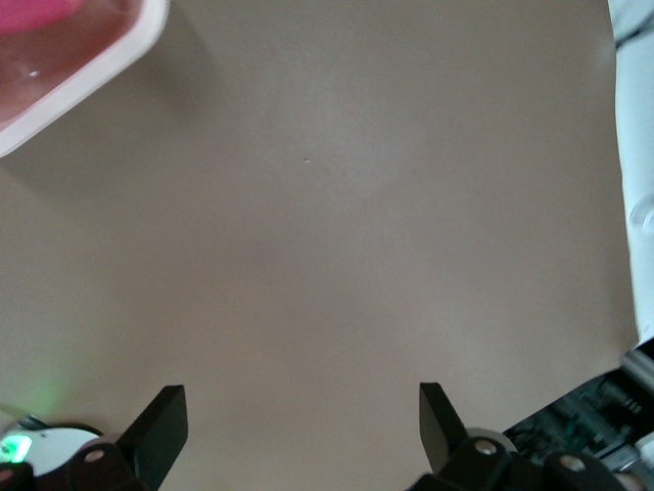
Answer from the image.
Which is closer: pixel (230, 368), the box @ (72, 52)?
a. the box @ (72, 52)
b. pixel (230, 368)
a
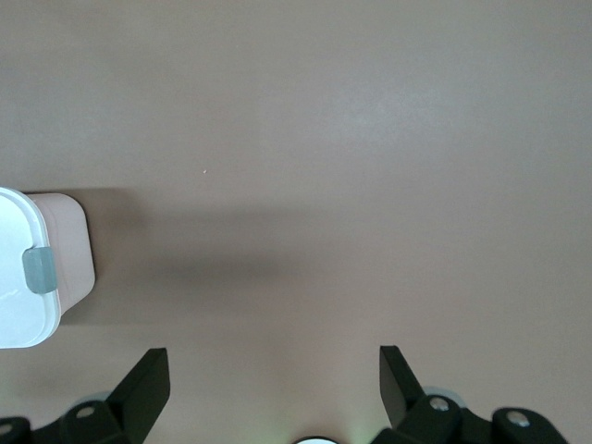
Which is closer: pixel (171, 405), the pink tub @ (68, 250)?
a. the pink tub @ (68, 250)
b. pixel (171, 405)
a
